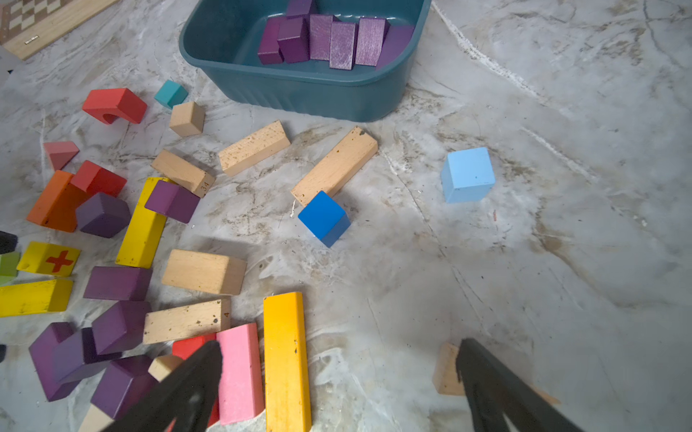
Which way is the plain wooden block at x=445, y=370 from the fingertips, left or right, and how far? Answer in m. 0.063 right
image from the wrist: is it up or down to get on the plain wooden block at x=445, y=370 down
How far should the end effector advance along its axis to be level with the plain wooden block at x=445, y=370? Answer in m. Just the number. 0.031
